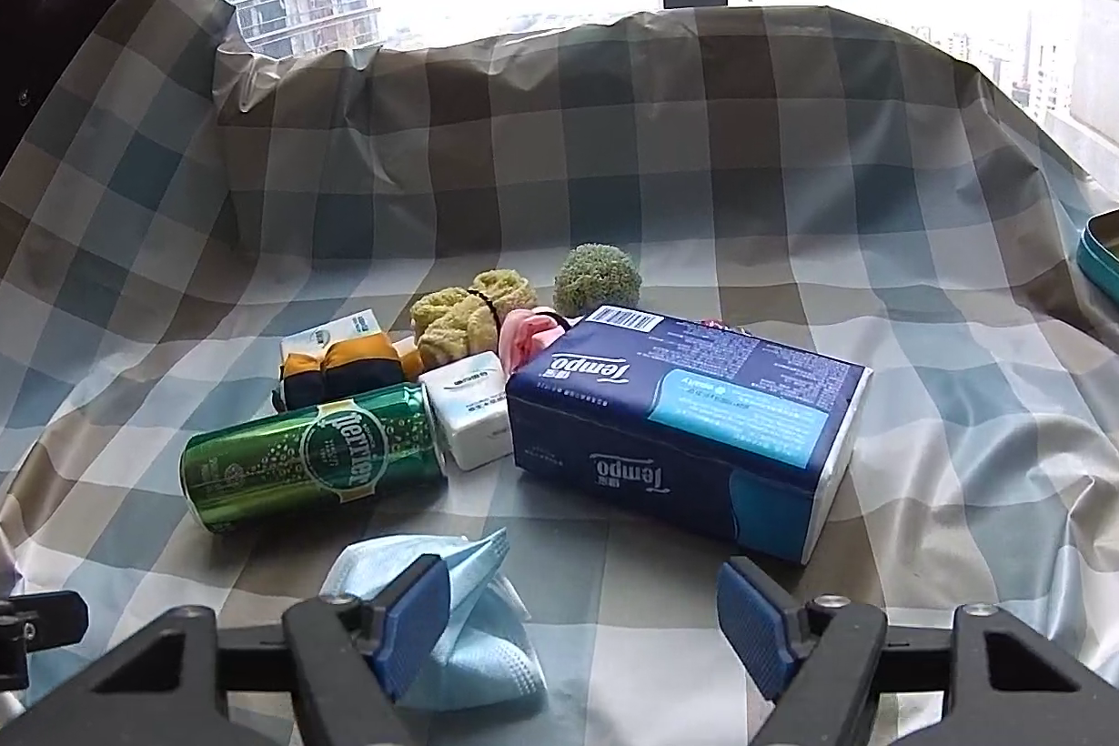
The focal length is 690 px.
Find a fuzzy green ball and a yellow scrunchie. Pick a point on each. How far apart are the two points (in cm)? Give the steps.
Fuzzy green ball: at (597, 277), depth ≈ 46.8 cm
Yellow scrunchie: at (471, 317), depth ≈ 43.0 cm
Difference across the image ≈ 8.6 cm
Depth difference = 46.8 - 43.0 = 3.8 cm
Straight-line distance = √(difference across the image² + depth difference²) = √(8.6² + 3.8²) = 9.4 cm
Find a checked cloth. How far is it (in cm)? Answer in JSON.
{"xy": [979, 459], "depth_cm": 32.9}
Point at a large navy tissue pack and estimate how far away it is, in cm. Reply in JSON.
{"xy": [688, 430], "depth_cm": 29.7}
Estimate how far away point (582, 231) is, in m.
0.595
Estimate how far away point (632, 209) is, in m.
0.585
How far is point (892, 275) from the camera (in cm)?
52.0
